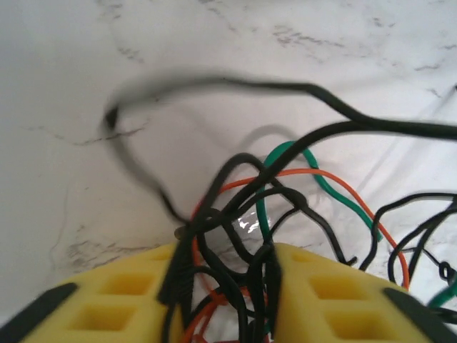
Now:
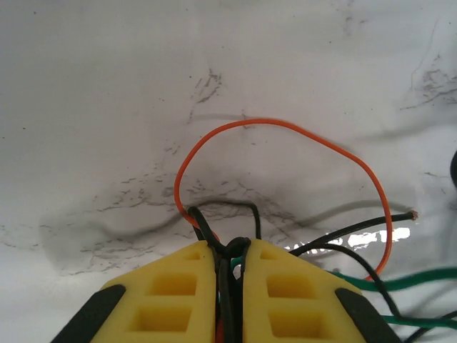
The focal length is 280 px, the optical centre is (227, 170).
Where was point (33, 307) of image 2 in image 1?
out of view
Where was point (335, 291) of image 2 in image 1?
on the gripper
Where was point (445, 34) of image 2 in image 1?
[82, 202]
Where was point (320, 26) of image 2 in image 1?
out of view
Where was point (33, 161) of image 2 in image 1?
out of view
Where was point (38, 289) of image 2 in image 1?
out of view
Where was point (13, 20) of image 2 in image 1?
out of view
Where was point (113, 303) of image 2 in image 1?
on the gripper
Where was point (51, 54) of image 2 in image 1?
out of view
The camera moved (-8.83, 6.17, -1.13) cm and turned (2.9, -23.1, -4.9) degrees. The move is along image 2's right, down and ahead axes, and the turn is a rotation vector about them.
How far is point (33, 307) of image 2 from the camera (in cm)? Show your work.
Match in image 1: out of view, so can't triangulate
Estimated depth ≈ 12.4 cm
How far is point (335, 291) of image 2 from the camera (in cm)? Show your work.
Match in image 1: it moves with the camera, so can't triangulate
Estimated depth ≈ 6.3 cm
